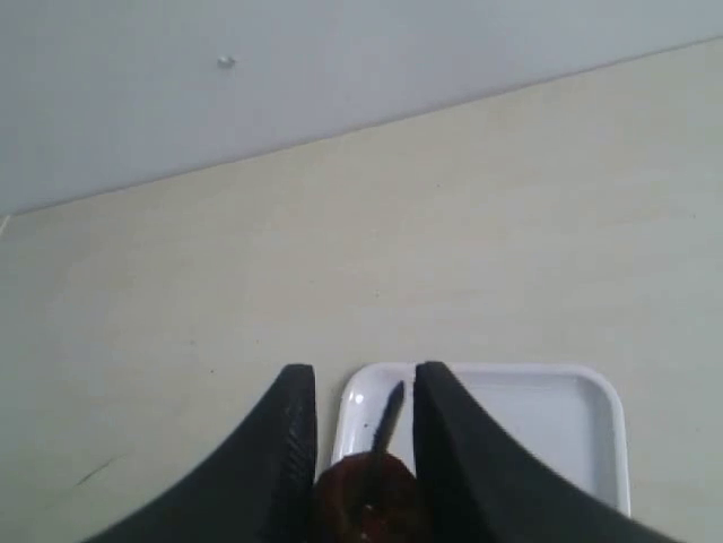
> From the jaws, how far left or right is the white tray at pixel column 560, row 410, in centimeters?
Right 13.1 centimeters
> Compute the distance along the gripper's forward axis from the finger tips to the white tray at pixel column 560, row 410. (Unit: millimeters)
202 millimeters
